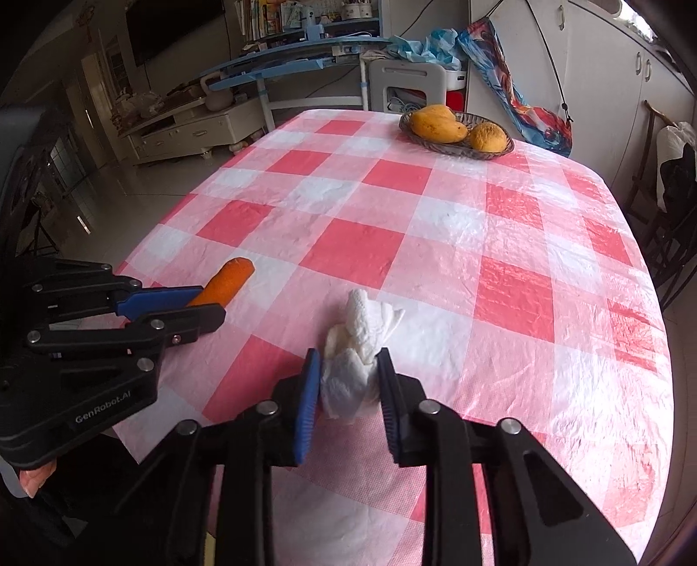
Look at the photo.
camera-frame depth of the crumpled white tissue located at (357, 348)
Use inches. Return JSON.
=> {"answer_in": 4.6}
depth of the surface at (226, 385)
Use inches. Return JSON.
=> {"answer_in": 5.0}
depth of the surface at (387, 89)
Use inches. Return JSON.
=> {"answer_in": 35.4}
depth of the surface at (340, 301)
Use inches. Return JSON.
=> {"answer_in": 6.0}
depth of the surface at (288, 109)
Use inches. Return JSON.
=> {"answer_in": 53.5}
